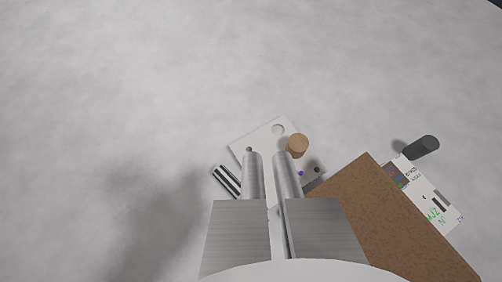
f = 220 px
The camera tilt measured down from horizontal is 66°.
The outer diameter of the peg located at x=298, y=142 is 3.2 cm.
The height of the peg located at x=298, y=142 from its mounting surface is 3.0 cm.
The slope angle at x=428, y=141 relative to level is 0°.
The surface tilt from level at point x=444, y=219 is 0°.
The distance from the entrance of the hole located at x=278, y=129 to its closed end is 0.6 cm.
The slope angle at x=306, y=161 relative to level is 0°.
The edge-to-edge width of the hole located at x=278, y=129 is 2.3 cm.
